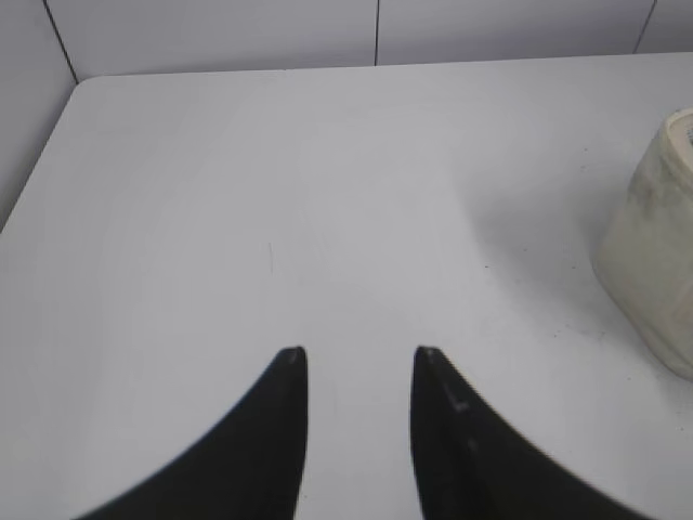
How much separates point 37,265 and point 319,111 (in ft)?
1.11

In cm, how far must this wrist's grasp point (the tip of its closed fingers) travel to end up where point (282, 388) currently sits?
2.9

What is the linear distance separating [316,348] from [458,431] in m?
0.33

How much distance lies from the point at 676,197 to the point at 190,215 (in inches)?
15.62

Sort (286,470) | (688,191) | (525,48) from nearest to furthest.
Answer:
(286,470) < (688,191) < (525,48)

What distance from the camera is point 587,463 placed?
0.35 m

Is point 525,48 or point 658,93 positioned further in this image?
point 525,48

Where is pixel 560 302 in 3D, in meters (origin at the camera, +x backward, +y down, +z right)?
(-0.441, 0.050, 0.176)

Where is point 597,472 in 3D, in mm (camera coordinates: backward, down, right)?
(-348, 149, 162)

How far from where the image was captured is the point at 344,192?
0.53 m

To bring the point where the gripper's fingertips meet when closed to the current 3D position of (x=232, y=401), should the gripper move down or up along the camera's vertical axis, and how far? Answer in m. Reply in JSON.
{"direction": "down", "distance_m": 0.081}

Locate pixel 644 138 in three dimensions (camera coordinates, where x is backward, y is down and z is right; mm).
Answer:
(-594, -115, 330)

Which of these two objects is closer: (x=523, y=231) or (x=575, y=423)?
(x=575, y=423)

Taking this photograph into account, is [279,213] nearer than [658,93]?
Yes

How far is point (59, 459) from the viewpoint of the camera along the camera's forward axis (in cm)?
35.1

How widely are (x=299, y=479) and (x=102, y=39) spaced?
0.69 meters

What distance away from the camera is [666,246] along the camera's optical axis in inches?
14.23

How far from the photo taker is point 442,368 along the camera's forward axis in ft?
0.35

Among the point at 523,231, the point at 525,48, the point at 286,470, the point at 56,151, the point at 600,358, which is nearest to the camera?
the point at 286,470

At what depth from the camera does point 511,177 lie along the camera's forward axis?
55.0 cm

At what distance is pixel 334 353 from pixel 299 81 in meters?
0.40

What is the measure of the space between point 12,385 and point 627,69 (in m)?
0.75

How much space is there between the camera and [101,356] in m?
0.40

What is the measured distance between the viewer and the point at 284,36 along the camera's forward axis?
0.69m

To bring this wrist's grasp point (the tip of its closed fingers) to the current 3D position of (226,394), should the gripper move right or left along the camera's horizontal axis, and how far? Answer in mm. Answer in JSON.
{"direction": "left", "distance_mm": 88}

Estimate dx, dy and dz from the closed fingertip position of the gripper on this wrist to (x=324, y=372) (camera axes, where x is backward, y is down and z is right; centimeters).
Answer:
(-27.5, 6.5, -1.9)

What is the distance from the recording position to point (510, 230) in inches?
19.60
